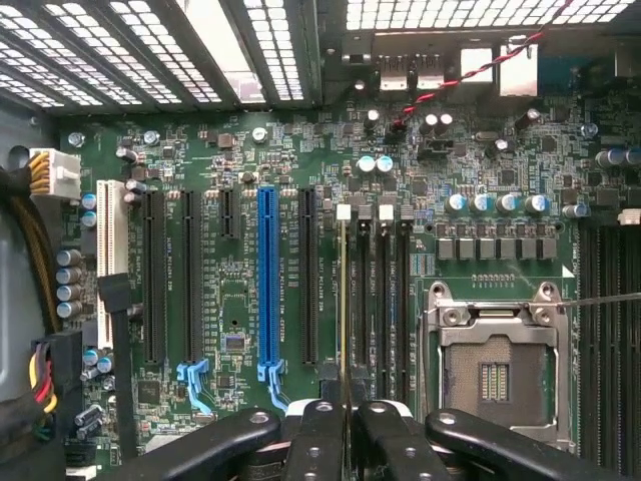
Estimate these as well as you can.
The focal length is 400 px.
Tell me if the point at (35, 74) is nearer to the camera than 0.068 metres. (yes/no)
Answer: no
Tell me if the point at (318, 172) is nearer to the camera than 0.3 metres. (yes/no)
Answer: yes
Tell me if the point at (363, 158) is nearer to the camera than 0.092 metres. (yes/no)
Answer: no
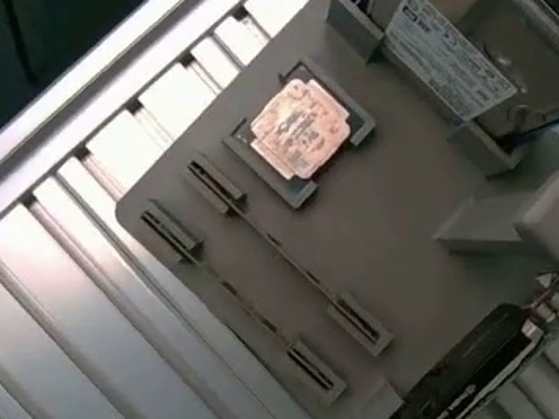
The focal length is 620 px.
Tell me if the point at (242, 44) is nearer to the camera than 0.2 metres. (yes/no)
Answer: no
Tell me if the point at (71, 372) is nearer to the camera than 0.68 metres. (yes/no)
Answer: yes
Tell me if the point at (228, 170) is nearer to the camera than 0.7 metres. (yes/no)
Answer: yes
